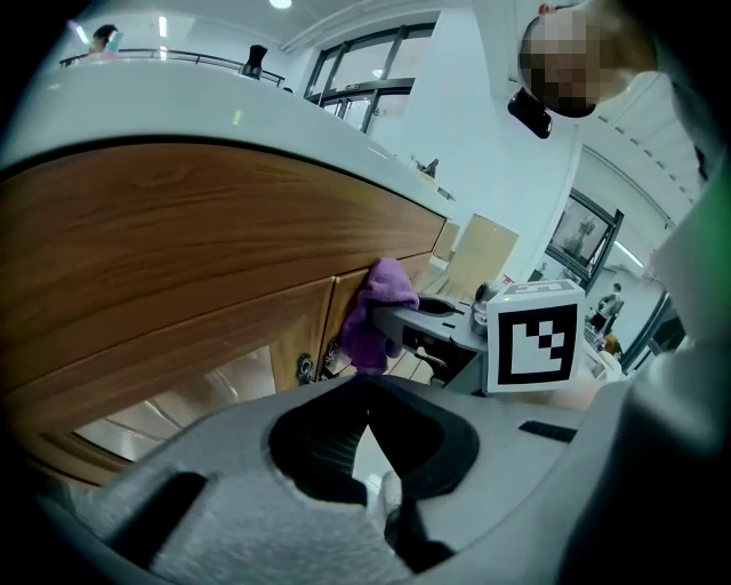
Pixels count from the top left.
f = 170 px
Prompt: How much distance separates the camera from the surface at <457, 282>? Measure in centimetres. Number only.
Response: 215.3

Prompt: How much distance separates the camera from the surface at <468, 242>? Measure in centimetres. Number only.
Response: 196.3

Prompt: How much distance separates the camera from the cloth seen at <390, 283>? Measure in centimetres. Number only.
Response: 16.9

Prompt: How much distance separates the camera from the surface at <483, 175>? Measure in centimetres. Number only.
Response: 164.0

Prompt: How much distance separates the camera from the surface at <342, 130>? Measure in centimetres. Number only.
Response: 7.0

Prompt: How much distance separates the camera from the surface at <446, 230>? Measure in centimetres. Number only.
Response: 208.7

